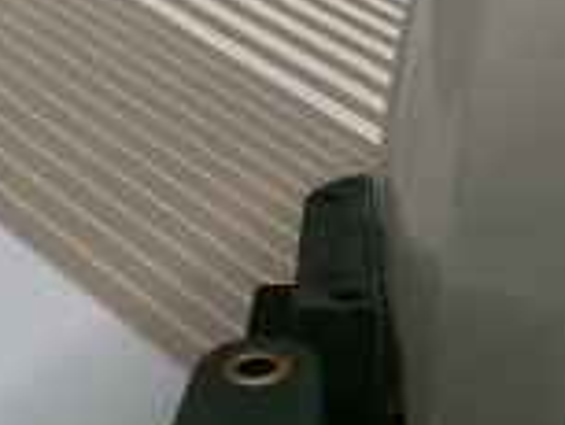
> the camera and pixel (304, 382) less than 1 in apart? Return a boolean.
false
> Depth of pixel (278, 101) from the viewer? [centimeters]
38.0 cm
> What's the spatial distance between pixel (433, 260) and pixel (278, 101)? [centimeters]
31.5 cm
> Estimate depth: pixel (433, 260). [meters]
0.071 m
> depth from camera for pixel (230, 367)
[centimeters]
7.4 cm
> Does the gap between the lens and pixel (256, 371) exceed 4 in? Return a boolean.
false
